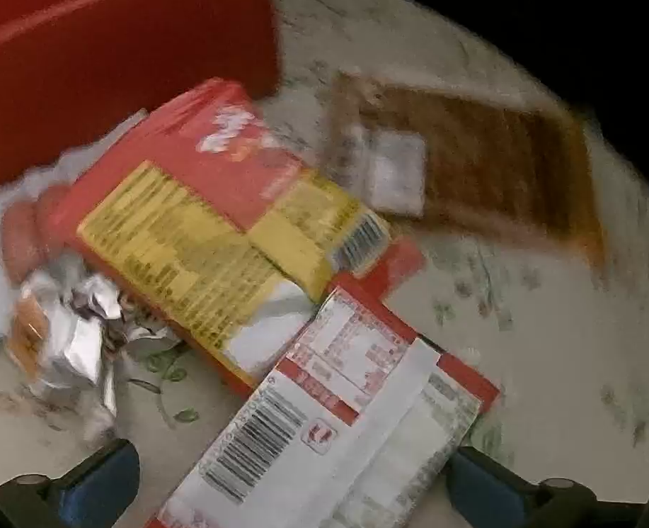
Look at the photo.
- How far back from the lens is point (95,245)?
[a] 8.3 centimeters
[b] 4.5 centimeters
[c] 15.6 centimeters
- c
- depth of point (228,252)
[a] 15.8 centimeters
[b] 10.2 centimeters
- a
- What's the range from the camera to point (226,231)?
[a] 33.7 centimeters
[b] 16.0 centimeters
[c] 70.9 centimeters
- b
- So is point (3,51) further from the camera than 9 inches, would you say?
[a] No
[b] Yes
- a
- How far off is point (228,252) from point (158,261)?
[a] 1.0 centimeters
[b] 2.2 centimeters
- b
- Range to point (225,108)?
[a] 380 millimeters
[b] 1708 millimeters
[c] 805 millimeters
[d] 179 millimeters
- d
